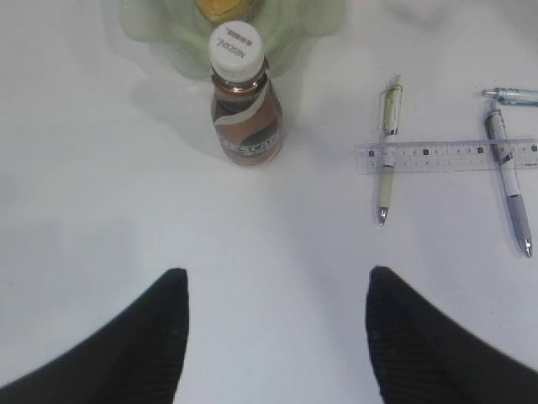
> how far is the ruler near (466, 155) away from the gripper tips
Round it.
Approx. 13 in.
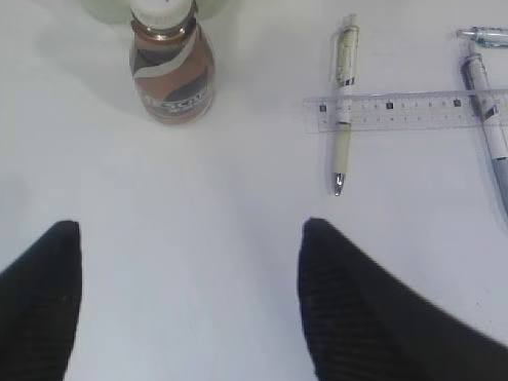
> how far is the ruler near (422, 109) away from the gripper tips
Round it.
Approx. 13 in.
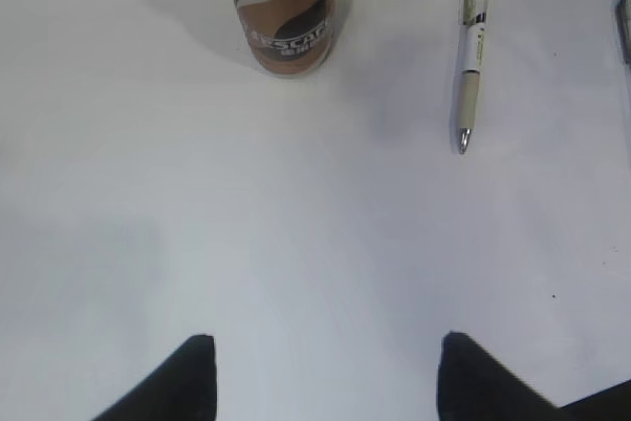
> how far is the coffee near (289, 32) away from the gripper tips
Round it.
Approx. 9 in.
